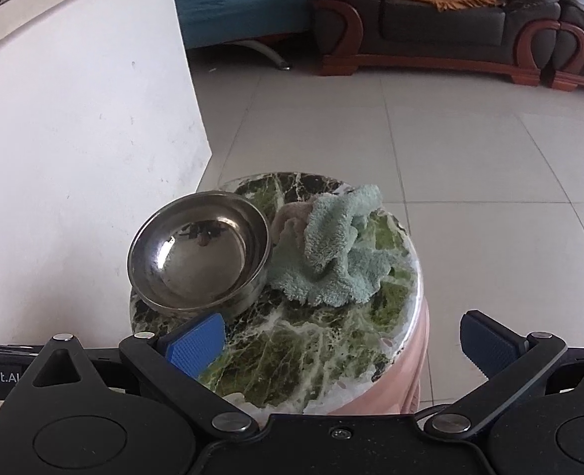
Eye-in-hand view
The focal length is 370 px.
point (x=284, y=128) rearward offset from point (x=263, y=339): 4 feet.
point (x=176, y=123) distance to camera: 4 feet.
distance camera to point (x=253, y=270): 1 foot.
